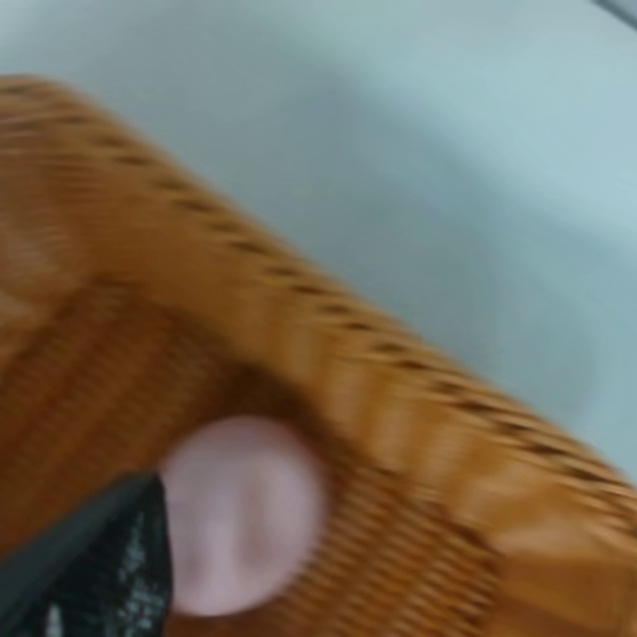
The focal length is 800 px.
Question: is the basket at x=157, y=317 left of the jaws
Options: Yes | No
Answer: Yes

